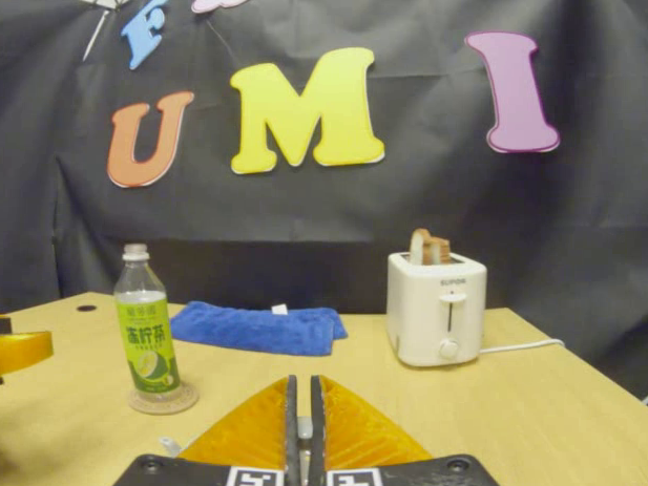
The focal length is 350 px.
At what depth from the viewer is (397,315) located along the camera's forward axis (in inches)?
21.42

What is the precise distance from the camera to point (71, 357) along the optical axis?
0.441 m

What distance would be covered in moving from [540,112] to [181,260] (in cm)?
97.4

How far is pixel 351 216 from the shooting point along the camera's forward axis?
2.453 feet

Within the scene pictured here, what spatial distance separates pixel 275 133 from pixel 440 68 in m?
0.426

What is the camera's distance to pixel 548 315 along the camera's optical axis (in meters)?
0.640

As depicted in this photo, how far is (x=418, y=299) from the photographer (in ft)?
1.540

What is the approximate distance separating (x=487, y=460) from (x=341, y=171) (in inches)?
26.26

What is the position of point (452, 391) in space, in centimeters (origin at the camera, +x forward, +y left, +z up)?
(38.2, -16.7, -21.1)

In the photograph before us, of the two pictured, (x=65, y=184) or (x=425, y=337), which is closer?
(x=425, y=337)

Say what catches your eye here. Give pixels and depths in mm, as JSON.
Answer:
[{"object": "bottle", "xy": [145, 337], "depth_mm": 320}]

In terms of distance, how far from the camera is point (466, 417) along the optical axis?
1.026 ft

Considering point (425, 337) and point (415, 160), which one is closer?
point (425, 337)

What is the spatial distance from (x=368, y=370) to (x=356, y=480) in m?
0.434

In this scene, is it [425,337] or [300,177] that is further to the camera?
[300,177]

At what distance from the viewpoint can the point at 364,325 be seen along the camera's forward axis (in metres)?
0.690

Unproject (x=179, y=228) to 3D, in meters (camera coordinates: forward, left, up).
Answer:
(0.874, 0.389, 0.049)

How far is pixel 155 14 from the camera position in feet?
3.091
